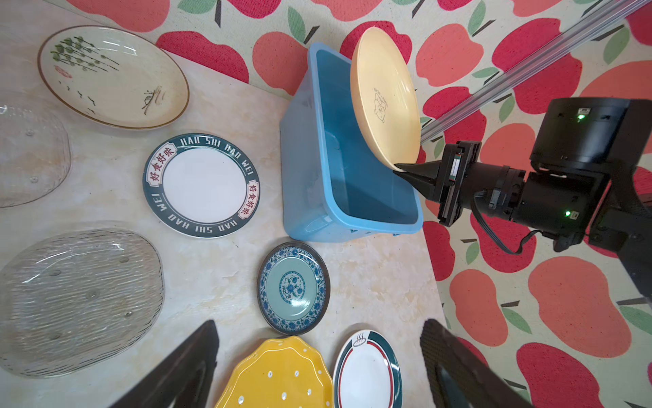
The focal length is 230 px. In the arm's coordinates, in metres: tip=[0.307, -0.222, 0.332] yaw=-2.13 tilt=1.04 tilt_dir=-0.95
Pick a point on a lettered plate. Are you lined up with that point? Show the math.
Lettered plate: pixel (201, 186)
Going straight down, the gripper lands at: (199, 324)
Error right in the image ~ -0.040 m
Error up in the image ~ 0.201 m
Image right, in the arm's axes = (cos(yaw), sin(yaw)) = (cos(-2.13), sin(-2.13)) = (-0.531, -0.848)
Image up, in the arm's axes = (-sin(yaw), cos(yaw)) = (0.848, -0.531)
Move = error right * image right + error up * image up = -0.040 * (-0.531, -0.848) + 0.201 * (0.848, -0.531) = (0.192, -0.073) m
New position = tip + move = (0.307, -0.222) + (0.192, -0.073) = (0.499, -0.295) m
Length of the move = sqrt(0.192**2 + (-0.073)**2) = 0.205 m
Lined up (within 0.02 m)? 0.205 >= 0.02, so no
